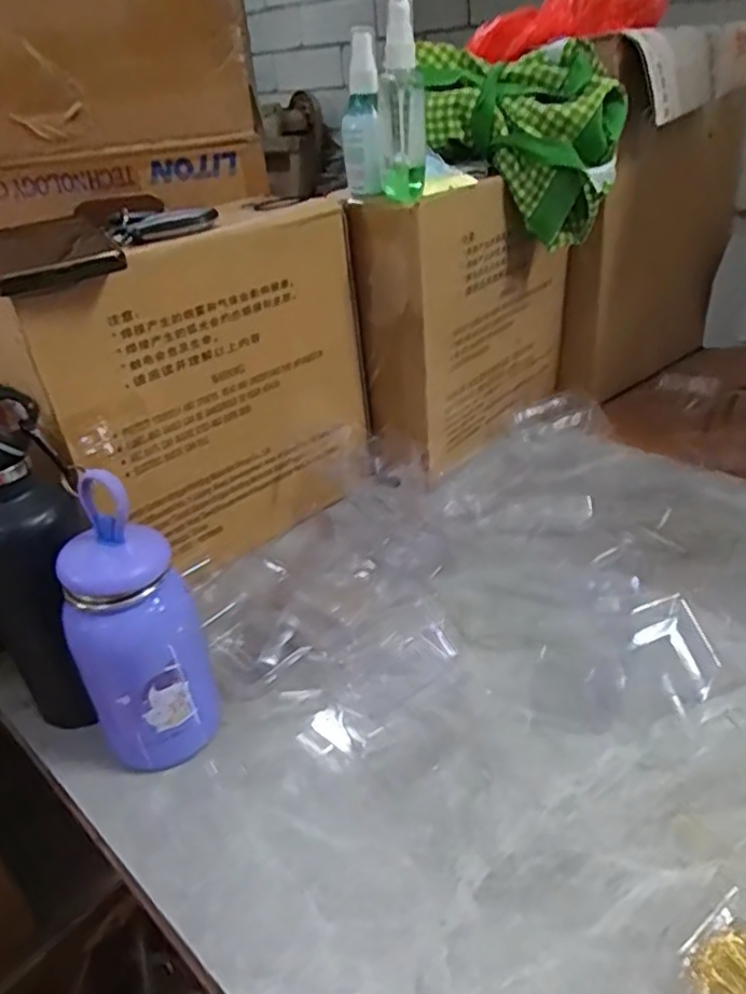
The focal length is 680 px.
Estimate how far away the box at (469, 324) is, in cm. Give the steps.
Opposite edges: (450, 188), (448, 470)
Real span ~ 29.6 cm
Apparent span = sqrt((450 - 448)**2 + (470 - 188)**2) = 282 px
Distance = focal length * real span / apparent span = 680 * 29.6 / 282 = 71.4 cm
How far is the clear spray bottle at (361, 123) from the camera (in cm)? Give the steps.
Opposite edges: (356, 26), (363, 197)
Real span ~ 13.8 cm
Apparent span = sqrt((363 - 356)**2 + (197 - 26)**2) = 171 px
Distance = focal length * real span / apparent span = 680 * 13.8 / 171 = 54.9 cm
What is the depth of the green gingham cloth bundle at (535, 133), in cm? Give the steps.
Opposite edges: (425, 127), (624, 127)
Real span ~ 18.3 cm
Apparent span = 624 - 425 = 199 px
Distance = focal length * real span / apparent span = 680 * 18.3 / 199 = 62.5 cm
